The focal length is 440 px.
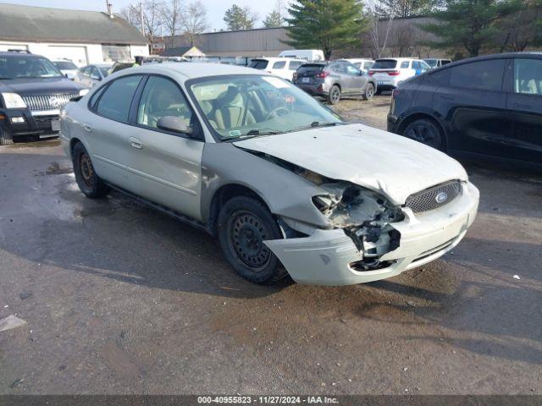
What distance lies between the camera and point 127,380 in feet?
8.45

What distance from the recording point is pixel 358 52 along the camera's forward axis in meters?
43.3

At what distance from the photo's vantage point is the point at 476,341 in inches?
114

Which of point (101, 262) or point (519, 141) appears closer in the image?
point (101, 262)

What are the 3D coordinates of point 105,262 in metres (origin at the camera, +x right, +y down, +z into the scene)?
(-1.52, 0.55, 4.04)

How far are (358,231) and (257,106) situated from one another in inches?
73.1

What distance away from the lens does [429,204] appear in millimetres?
3229

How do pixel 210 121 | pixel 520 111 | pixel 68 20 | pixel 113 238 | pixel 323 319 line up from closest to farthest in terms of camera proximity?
1. pixel 323 319
2. pixel 210 121
3. pixel 113 238
4. pixel 520 111
5. pixel 68 20

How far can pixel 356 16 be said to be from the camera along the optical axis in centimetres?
4056

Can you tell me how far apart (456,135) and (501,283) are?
10.9ft

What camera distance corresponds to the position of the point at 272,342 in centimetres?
291

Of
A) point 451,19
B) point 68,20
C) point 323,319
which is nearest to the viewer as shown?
point 323,319

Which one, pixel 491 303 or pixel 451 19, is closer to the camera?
pixel 491 303

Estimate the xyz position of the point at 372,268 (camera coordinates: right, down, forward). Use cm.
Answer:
(69, 45, 301)

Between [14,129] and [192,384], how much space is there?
8.56 meters

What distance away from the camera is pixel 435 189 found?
10.7 feet

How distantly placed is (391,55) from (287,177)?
41.7 meters

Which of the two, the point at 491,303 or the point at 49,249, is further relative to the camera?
the point at 49,249

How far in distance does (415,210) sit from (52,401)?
101 inches

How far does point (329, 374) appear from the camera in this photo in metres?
2.61

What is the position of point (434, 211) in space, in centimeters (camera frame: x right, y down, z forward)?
(121, 6, 325)

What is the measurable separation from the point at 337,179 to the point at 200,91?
5.81 ft

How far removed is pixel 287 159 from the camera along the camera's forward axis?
3172 millimetres
